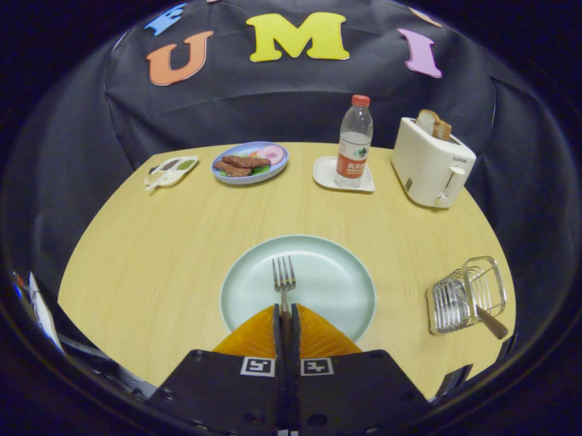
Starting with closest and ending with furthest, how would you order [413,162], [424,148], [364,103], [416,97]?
[364,103], [424,148], [413,162], [416,97]

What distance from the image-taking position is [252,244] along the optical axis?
332 mm

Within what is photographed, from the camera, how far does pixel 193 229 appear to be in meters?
0.36

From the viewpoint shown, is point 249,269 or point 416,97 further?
point 416,97

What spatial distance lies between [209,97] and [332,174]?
0.60 meters

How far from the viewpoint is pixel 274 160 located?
1.681 feet

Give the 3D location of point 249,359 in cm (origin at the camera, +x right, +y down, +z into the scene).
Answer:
(-1.8, 7.0, 6.1)

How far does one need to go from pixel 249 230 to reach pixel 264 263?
92 mm

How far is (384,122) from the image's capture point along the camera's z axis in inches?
23.12

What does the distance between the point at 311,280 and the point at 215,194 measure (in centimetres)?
32.2

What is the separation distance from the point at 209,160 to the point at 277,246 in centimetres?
45.6

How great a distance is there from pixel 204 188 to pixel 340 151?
13.59 inches

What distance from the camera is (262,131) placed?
2.252ft

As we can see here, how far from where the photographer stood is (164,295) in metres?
0.25

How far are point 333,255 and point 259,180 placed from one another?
263 millimetres

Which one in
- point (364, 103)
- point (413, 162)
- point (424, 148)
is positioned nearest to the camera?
point (364, 103)

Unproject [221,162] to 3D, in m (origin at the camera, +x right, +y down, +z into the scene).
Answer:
(-0.192, -0.177, 0.499)

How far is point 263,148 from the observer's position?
553 mm

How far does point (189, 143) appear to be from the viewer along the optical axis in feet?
2.38

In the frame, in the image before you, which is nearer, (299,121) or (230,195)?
(230,195)

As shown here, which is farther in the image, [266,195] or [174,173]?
[174,173]

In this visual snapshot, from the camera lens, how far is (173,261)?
0.30m

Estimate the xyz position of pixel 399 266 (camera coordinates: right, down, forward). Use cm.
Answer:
(17.9, 9.0, 27.7)
